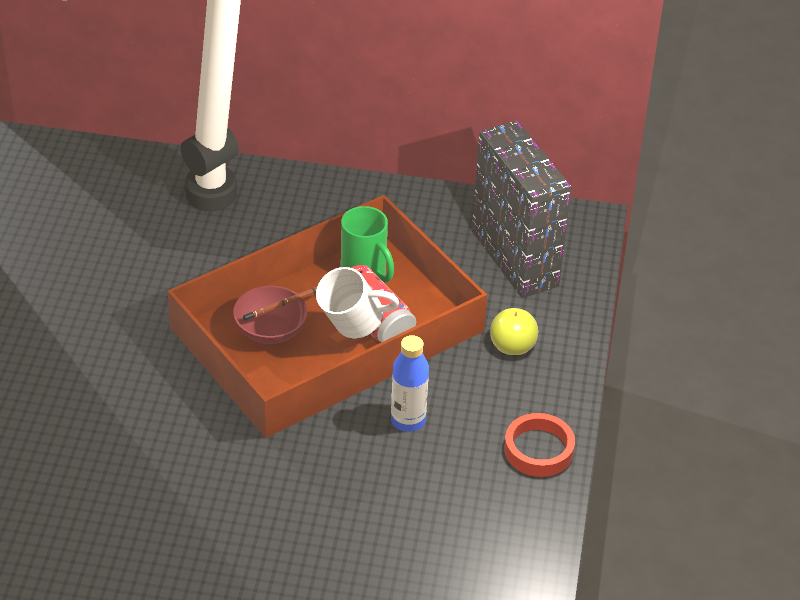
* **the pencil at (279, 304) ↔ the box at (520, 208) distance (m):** 0.38
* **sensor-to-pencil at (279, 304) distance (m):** 2.92
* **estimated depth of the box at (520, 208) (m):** 2.92
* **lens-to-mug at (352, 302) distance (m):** 2.91
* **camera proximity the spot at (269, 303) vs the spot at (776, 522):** spot at (269, 303)
